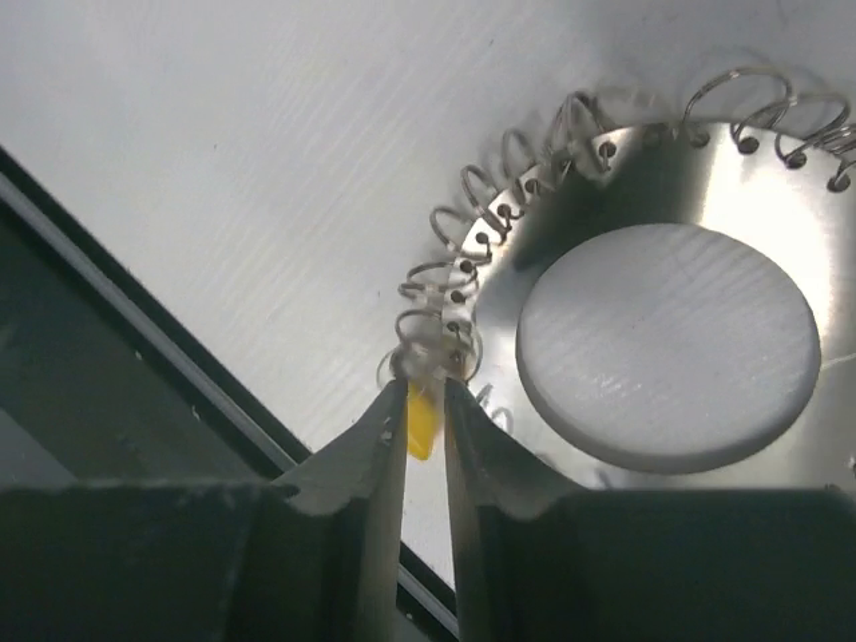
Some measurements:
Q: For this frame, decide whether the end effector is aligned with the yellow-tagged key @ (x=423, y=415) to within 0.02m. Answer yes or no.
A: No
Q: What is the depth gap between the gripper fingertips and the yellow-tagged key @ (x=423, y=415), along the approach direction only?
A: Estimated 0.017m.
